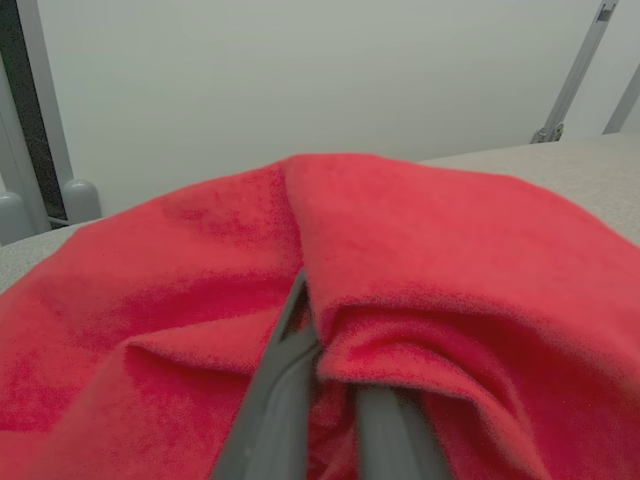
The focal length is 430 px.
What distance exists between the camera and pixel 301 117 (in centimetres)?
67.3

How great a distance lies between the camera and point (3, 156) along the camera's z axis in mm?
491

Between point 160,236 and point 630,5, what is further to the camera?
point 630,5

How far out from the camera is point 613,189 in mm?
432

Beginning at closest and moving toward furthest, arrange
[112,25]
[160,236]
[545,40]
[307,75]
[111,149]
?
1. [160,236]
2. [112,25]
3. [111,149]
4. [307,75]
5. [545,40]

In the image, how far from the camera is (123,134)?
1.799 ft

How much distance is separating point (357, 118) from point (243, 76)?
0.22 meters

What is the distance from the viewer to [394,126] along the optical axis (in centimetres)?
79.2

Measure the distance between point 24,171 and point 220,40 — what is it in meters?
0.28

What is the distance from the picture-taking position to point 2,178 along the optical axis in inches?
19.78

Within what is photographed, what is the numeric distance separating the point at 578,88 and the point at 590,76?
0.04 m

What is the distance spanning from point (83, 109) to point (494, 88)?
0.75m

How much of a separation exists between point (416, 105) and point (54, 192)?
0.59 metres

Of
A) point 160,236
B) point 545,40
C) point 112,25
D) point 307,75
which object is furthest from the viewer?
point 545,40

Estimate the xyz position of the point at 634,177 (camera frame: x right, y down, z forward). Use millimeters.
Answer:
(357, -72, 471)

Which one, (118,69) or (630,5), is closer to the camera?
(118,69)

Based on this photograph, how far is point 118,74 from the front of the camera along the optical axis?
504 millimetres

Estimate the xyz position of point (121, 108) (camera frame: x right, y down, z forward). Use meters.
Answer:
(-0.240, -0.159, 0.529)

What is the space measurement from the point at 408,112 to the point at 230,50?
359 millimetres

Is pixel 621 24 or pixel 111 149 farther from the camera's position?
pixel 621 24

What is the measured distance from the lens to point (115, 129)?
21.26 inches

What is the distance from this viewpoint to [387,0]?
628 millimetres

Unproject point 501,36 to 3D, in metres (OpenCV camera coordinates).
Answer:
(0.340, -0.383, 0.801)
